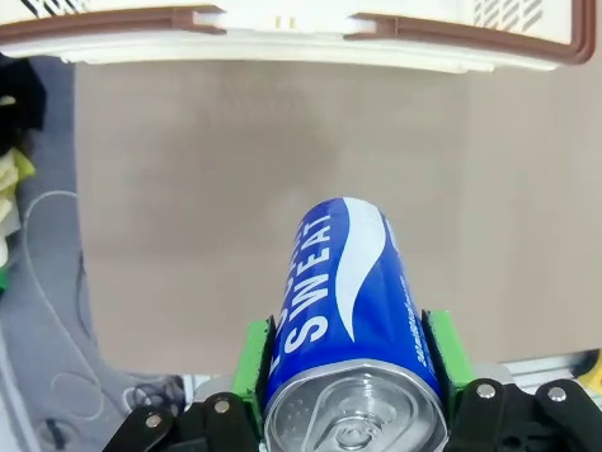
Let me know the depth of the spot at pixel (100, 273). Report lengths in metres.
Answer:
0.464 m
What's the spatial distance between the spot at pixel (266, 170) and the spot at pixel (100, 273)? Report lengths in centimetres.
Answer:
21.0 cm
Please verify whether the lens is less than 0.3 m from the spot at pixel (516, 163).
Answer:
no
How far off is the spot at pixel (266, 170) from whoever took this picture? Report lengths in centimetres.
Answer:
44.8 cm
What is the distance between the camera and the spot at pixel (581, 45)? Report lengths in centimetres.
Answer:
23.4 cm
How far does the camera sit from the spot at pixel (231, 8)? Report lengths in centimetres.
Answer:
40.0 cm
